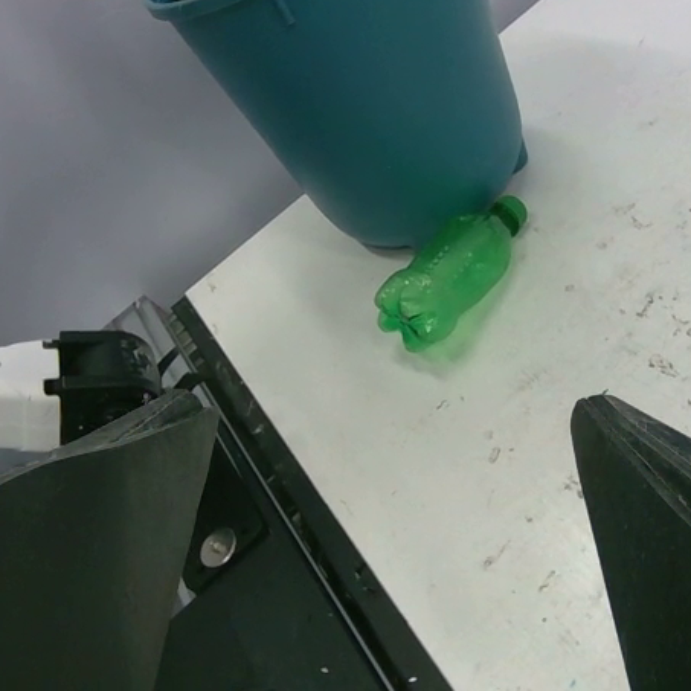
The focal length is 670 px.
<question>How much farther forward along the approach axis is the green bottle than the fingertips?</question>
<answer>242 mm</answer>
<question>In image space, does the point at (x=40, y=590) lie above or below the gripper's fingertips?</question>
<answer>Below</answer>
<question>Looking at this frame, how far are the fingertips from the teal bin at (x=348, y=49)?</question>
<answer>346 mm</answer>
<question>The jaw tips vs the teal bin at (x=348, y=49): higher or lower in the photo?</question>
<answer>Lower</answer>
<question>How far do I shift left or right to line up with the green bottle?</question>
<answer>Right by 25 mm</answer>
